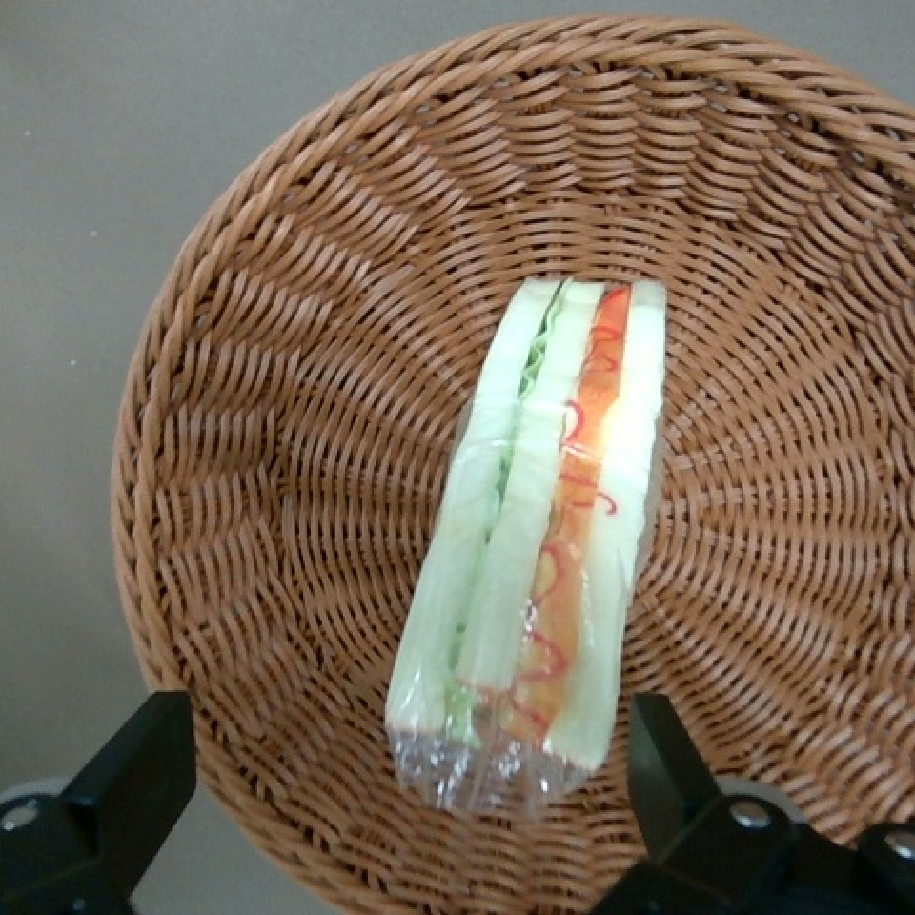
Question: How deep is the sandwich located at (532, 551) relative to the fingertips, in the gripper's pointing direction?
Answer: ~12 millimetres

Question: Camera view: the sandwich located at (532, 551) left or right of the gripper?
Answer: Right

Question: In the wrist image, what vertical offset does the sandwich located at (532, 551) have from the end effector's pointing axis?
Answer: Up: 32 millimetres

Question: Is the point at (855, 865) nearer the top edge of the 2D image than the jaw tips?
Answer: No

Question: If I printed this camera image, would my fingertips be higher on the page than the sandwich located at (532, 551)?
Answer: No

